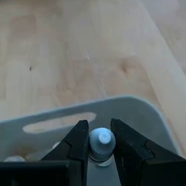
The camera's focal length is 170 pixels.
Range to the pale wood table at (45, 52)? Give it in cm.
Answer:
23.6 cm.
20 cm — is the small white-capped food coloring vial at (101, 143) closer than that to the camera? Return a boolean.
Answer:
True
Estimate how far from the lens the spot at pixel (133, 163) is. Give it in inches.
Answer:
2.7 in.
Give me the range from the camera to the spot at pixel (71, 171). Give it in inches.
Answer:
1.5 in.
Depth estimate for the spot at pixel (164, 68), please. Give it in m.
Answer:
0.216 m.
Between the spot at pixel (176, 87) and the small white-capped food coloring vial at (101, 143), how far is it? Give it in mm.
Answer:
157 mm.
